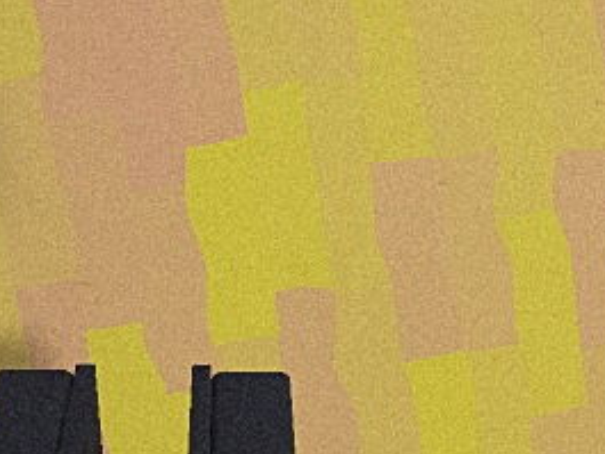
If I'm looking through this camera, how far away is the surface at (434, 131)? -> The surface at (434, 131) sits about 0.205 metres away.
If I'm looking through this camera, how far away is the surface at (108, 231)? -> The surface at (108, 231) sits about 0.196 metres away.
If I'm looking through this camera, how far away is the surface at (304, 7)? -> The surface at (304, 7) sits about 0.196 metres away.
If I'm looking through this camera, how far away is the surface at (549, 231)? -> The surface at (549, 231) sits about 0.213 metres away.
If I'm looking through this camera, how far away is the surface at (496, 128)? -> The surface at (496, 128) sits about 0.207 metres away.
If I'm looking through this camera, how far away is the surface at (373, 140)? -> The surface at (373, 140) sits about 0.203 metres away.
